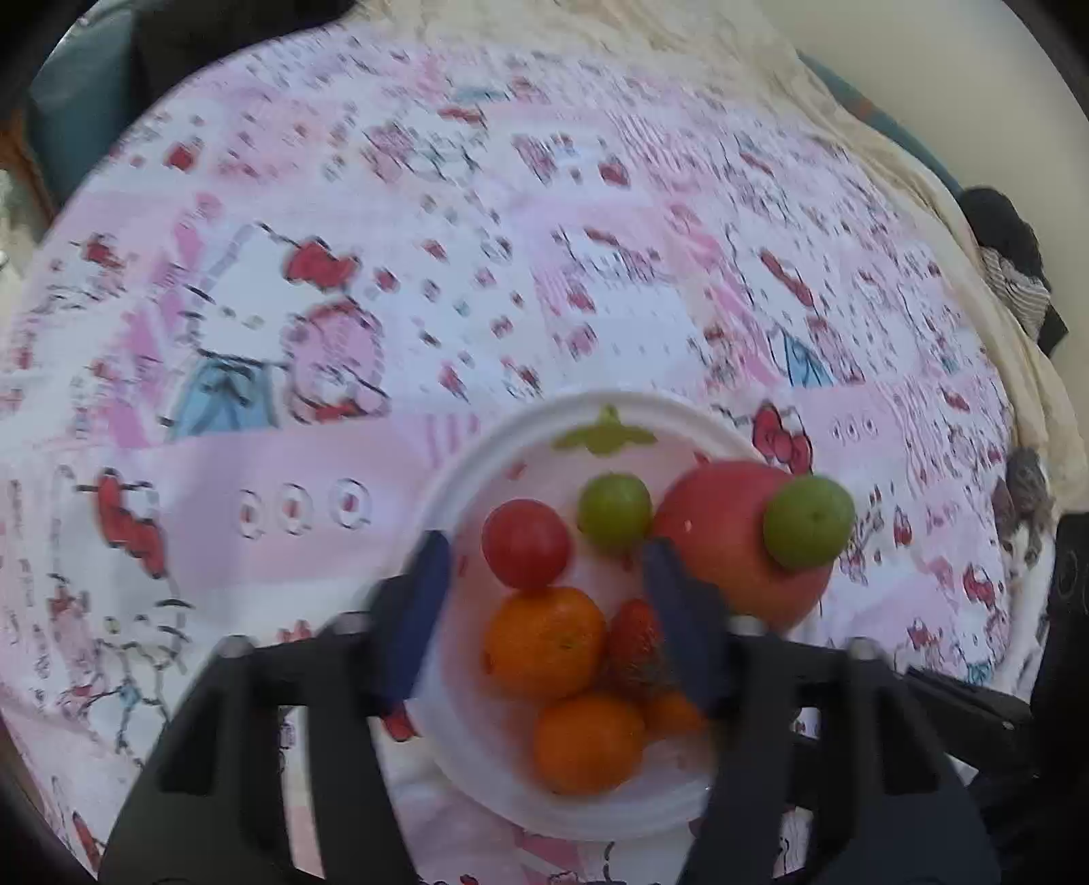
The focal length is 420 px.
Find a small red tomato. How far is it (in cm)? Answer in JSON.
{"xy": [526, 541], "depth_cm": 12.6}
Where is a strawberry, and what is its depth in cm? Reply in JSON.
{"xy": [631, 638], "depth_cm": 12.9}
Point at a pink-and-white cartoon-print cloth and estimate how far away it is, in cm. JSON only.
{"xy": [546, 239], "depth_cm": 22.6}
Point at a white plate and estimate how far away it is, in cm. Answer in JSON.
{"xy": [476, 469], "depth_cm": 15.6}
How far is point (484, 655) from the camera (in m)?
0.144
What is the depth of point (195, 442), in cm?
12.3
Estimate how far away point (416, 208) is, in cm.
21.0
